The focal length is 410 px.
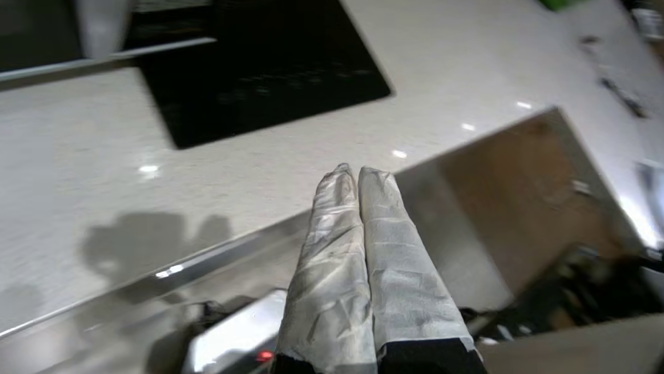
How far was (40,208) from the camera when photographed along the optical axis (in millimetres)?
324

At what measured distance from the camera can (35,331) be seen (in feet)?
0.960

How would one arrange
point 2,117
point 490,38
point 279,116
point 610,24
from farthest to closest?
point 610,24 → point 490,38 → point 279,116 → point 2,117

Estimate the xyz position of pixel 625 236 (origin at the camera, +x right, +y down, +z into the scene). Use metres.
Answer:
(0.518, 0.089, 0.734)

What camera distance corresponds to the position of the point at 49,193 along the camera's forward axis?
33.1cm

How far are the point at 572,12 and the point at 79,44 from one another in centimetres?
94.9

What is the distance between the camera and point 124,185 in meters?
0.360

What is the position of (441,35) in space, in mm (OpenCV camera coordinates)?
(173, -240, 665)

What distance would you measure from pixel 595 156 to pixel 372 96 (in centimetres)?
46.6

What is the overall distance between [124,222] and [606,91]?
2.992 feet

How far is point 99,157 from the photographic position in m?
0.360

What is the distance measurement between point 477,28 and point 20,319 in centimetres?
73.9

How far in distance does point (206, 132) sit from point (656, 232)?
792 millimetres

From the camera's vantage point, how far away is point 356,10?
594 mm

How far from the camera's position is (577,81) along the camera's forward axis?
0.804m

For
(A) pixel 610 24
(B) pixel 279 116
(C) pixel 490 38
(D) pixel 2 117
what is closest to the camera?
(D) pixel 2 117

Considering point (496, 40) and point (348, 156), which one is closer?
point (348, 156)

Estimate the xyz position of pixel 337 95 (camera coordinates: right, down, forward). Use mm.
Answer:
(6, -112, 508)

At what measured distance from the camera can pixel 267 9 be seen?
51.1cm

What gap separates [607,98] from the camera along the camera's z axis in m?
0.834

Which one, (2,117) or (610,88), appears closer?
(2,117)

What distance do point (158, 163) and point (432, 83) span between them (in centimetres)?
41.0

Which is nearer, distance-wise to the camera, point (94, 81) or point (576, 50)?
point (94, 81)
